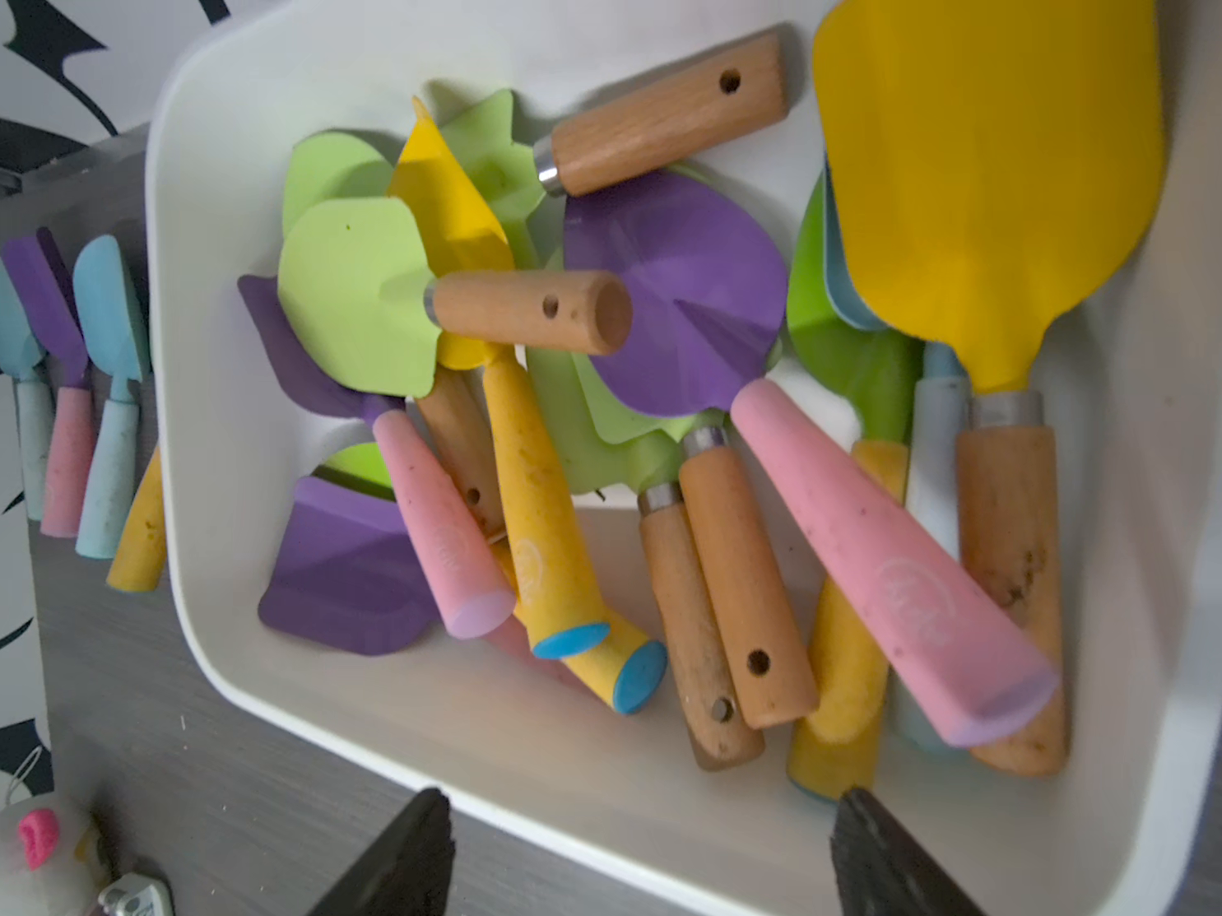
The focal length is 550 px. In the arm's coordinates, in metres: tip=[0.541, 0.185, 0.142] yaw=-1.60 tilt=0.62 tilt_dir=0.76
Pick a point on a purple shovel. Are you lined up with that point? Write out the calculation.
Purple shovel: pixel (891, 556)
Going straight down, the gripper lands at: (765, 680)
Gap right in the image ≈ 0.033 m
Gap up in the image ≈ 0.037 m
Image right, in the arm's axes = (cos(yaw), sin(yaw)) = (cos(-1.60), sin(-1.60)) = (-0.029, -1.000)
Image up, in the arm's axes = (-sin(yaw), cos(yaw)) = (1.000, -0.029)
Move = gap right × image right + gap up × image up = 0.033 × (-0.029, -1.000) + 0.037 × (1.000, -0.029) = (0.036, -0.034) m
New position = tip + move = (0.541, 0.185) + (0.036, -0.034) = (0.577, 0.151) m
Distance to move = √(0.036² + (-0.034)²) = 0.050 m
Lined up (within 0.02 m)? 0.050 ≥ 0.02, so no
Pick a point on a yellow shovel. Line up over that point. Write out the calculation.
Yellow shovel: pixel (994, 171)
Going straight down, the gripper lands at: (765, 680)
Gap right in the image ≈ 0.053 m
Gap up in the image ≈ 0.119 m
Image right, in the arm's axes = (cos(yaw), sin(yaw)) = (cos(-1.60), sin(-1.60)) = (-0.029, -1.000)
Image up, in the arm's axes = (-sin(yaw), cos(yaw)) = (1.000, -0.029)
Move = gap right × image right + gap up × image up = 0.053 × (-0.029, -1.000) + 0.119 × (1.000, -0.029) = (0.117, -0.056) m
New position = tip + move = (0.541, 0.185) + (0.117, -0.056) = (0.658, 0.129) m
Distance to move = √(0.117² + (-0.056)²) = 0.130 m
Lined up to begin with (within 0.02 m)? 0.130 ≥ 0.02, so no
